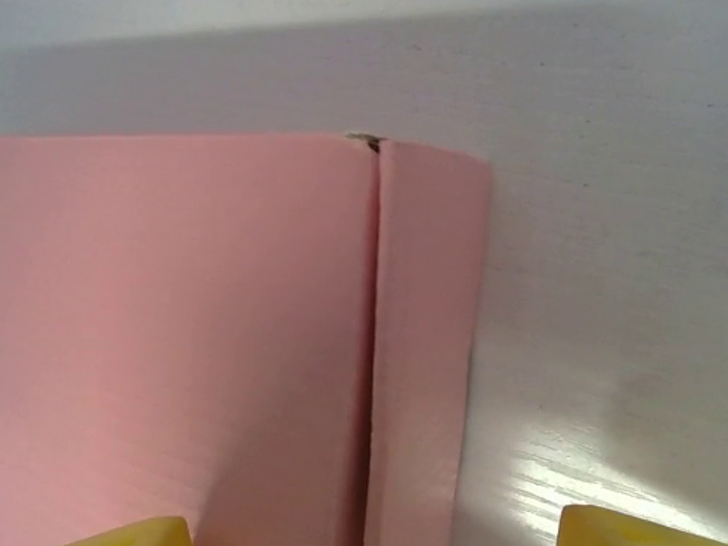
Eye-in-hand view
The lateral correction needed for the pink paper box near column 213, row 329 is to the left.
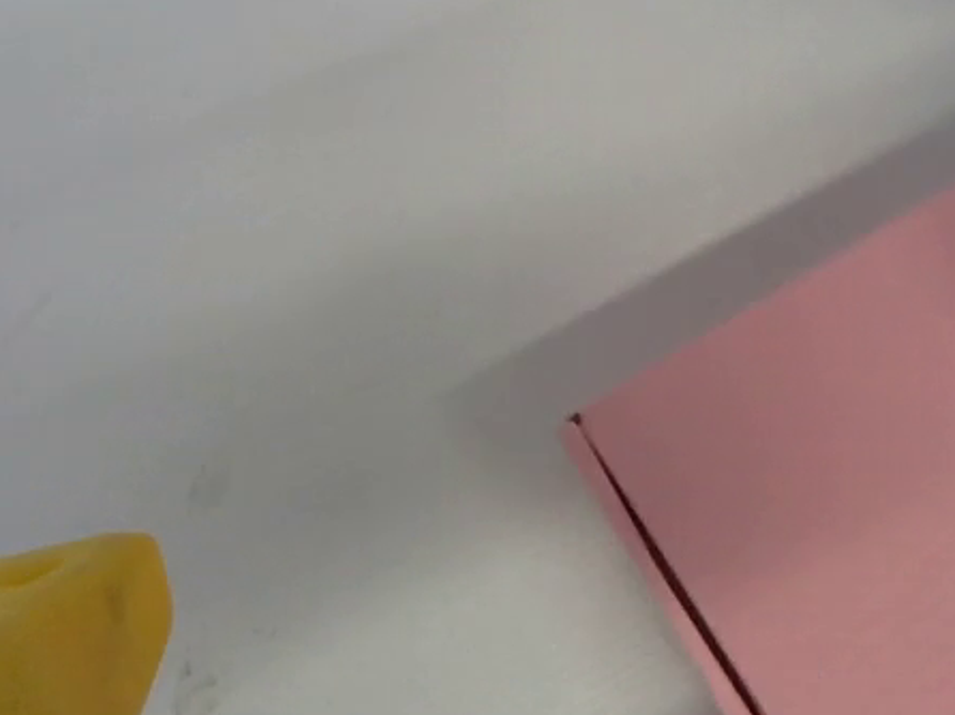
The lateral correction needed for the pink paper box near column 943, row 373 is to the right.
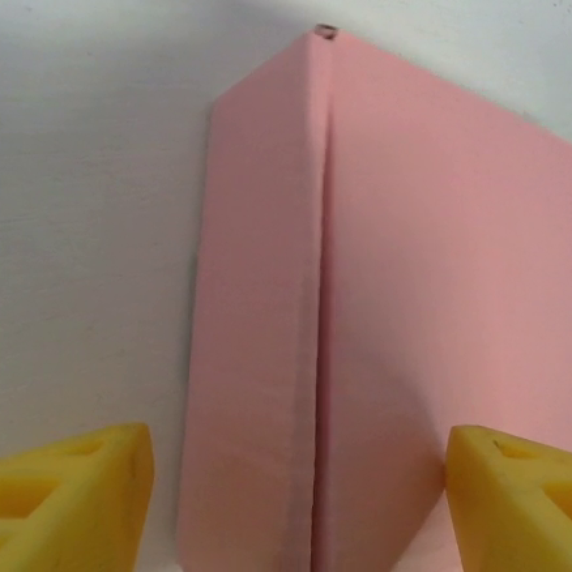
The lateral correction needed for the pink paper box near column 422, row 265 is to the right.
